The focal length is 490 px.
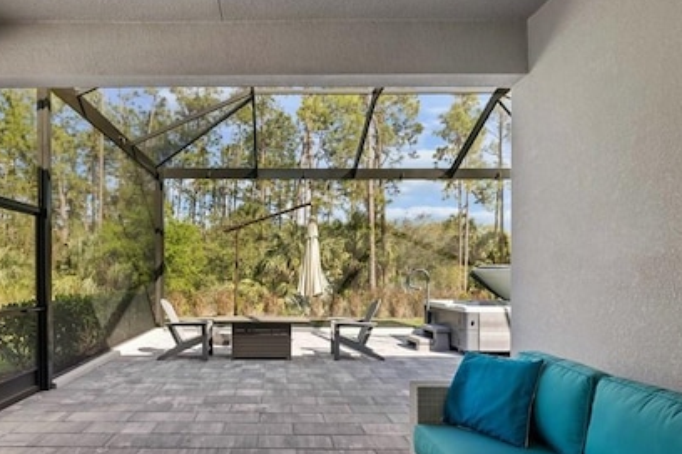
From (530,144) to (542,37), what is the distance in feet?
2.14

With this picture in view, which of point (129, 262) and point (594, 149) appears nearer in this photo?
point (594, 149)

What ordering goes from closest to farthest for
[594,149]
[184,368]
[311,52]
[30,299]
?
[594,149] < [311,52] < [30,299] < [184,368]

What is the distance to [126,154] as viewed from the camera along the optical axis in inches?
296

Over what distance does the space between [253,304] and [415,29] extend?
7279 millimetres

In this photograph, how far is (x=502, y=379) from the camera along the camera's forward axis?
260 centimetres

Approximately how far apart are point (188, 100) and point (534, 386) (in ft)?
23.2

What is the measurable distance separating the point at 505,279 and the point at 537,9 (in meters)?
4.46

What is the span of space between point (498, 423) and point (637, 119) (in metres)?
1.58

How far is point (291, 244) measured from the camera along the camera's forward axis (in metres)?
10.2

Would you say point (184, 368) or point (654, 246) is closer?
point (654, 246)

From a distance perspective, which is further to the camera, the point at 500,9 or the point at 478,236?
the point at 478,236

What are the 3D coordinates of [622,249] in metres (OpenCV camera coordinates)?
(1.36, 0.13, 2.66)

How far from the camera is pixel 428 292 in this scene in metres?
9.84

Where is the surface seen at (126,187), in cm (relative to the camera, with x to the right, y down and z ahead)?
(-338, -61, 745)

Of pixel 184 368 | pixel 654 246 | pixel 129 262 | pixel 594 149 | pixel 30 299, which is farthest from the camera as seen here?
pixel 129 262

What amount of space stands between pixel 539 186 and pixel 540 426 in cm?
159

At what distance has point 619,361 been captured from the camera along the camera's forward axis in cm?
263

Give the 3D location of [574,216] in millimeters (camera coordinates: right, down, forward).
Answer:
(1304, -42, 3074)

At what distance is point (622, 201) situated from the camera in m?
2.68

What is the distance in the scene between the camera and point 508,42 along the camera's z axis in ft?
12.0

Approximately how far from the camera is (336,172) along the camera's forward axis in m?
9.63

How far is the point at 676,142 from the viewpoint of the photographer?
2.39 meters
